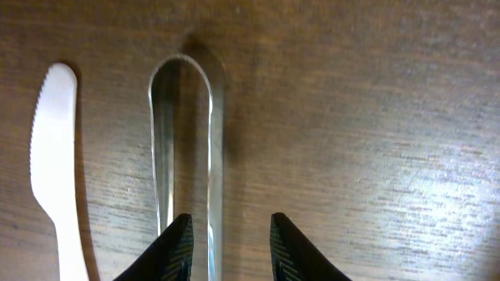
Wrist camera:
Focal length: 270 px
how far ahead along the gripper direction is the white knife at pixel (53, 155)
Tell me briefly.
The white knife at pixel (53, 155): 3.5 cm.
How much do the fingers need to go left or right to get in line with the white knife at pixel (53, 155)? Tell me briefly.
It's 8.2 cm to the left.
